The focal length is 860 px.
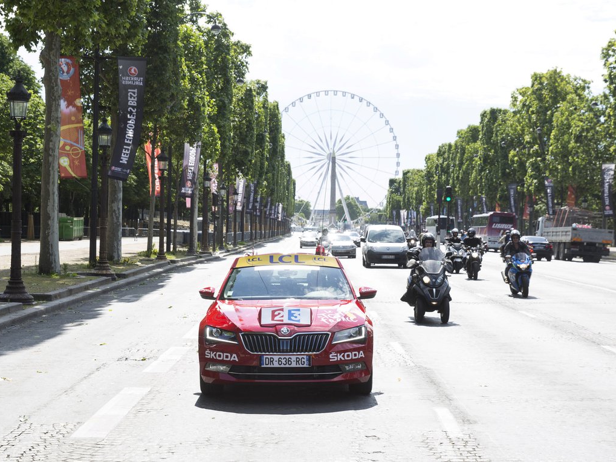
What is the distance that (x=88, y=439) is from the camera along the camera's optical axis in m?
6.34

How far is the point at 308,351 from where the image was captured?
7.68m

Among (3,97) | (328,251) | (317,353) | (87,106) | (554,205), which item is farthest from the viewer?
(554,205)

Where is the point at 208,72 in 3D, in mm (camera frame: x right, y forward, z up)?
(-6220, 53922, 9856)

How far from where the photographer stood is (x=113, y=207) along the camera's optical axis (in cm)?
3130

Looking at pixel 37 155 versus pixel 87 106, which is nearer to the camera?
pixel 87 106

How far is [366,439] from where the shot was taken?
251 inches

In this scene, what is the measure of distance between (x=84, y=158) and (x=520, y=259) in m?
14.4

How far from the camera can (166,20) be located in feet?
113

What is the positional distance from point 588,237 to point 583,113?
17.2 meters

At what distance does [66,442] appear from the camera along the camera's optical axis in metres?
6.28

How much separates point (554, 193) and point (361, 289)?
6729 centimetres

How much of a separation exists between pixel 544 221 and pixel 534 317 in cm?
4939

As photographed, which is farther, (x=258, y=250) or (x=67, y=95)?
(x=258, y=250)

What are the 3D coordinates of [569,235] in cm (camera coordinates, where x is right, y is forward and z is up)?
(1551, 5131, -27)

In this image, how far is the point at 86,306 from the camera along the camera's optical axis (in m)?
17.9

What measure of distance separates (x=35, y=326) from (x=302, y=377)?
7.90 meters

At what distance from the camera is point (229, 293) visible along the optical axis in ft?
29.5

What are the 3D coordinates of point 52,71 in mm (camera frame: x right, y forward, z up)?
(-6835, 23126, 4258)

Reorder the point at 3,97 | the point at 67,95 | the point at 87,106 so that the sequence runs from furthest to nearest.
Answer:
the point at 3,97 > the point at 87,106 > the point at 67,95

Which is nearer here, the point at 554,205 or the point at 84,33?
the point at 84,33

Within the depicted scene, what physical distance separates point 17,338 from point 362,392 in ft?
21.5

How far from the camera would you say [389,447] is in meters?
6.13
